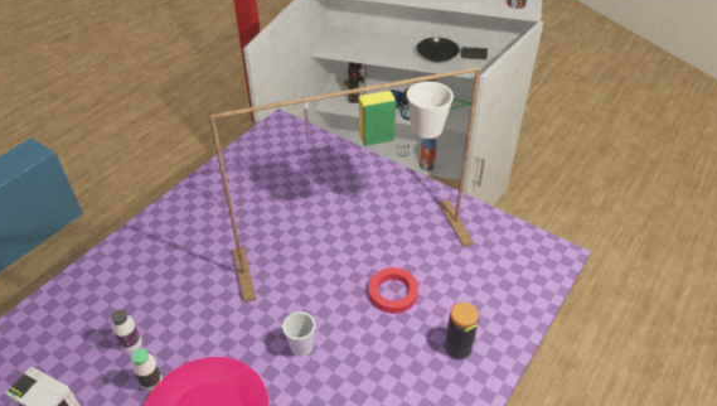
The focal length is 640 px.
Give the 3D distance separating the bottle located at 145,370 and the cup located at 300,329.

I'd say 1.0ft.

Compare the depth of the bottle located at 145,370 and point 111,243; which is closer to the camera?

Should be the bottle located at 145,370.

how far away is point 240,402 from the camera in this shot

That's 4.2ft.

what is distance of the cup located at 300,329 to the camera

Roughly 4.5ft from the viewpoint.

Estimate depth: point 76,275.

Depth: 5.0ft.

